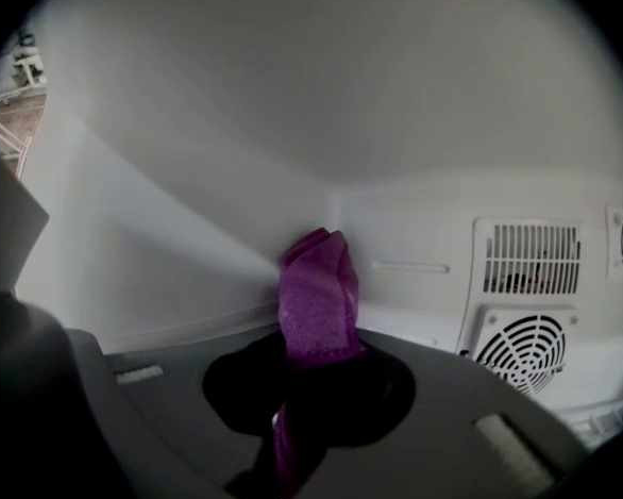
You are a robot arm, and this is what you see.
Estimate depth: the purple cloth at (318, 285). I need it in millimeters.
Somewhere near 93 millimeters.
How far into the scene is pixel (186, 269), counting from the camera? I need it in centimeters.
Maybe 6.8 centimeters.
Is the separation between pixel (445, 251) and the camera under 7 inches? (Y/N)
Y
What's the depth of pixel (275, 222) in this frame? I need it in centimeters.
10.5 centimeters, roughly.
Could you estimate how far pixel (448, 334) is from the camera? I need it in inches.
That's 3.5 inches.
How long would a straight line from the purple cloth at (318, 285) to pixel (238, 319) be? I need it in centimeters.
approx 5.4 centimeters
